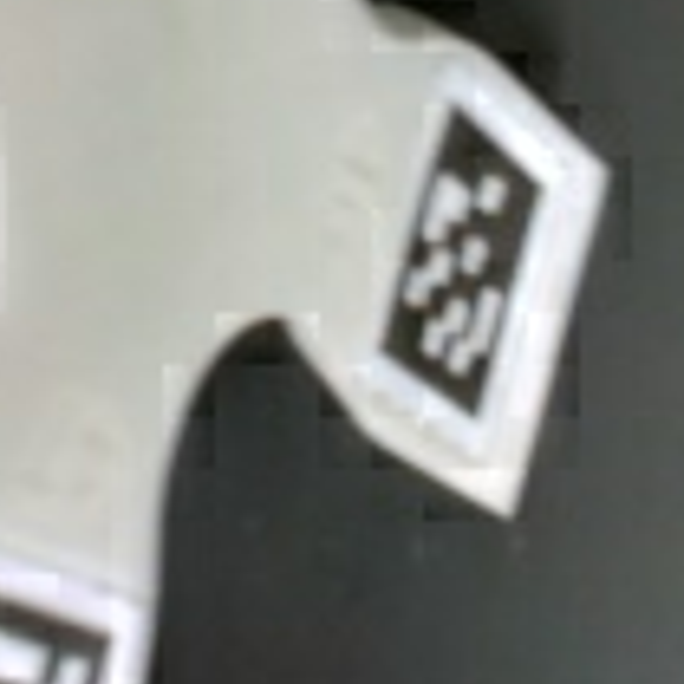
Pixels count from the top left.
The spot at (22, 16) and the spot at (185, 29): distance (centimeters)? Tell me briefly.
Somewhere around 1.7 cm.
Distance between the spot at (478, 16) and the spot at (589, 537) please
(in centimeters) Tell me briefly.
Straight line: 5.7 cm.
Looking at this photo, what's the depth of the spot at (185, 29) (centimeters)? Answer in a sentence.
Its depth is about 10.4 cm.
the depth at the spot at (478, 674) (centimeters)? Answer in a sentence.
I'd say 18.3 cm.
